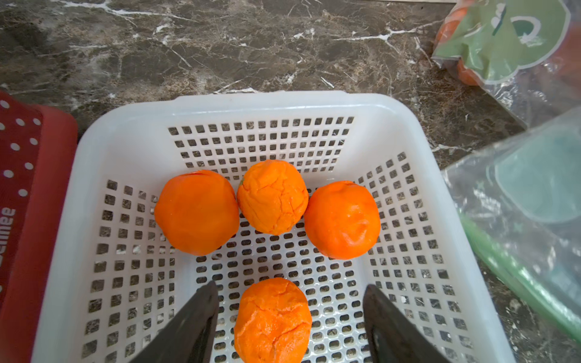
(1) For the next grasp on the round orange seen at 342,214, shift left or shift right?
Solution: The answer is right.
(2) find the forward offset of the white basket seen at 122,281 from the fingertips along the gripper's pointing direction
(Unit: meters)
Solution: 0.036 m from the fingertips.
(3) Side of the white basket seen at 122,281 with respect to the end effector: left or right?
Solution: My answer: left.
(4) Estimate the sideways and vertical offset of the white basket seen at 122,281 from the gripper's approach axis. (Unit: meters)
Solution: It's 0.117 m left and 0.037 m down in the gripper's frame.
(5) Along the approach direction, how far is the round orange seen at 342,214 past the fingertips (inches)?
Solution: About 3.3 in along the axis.
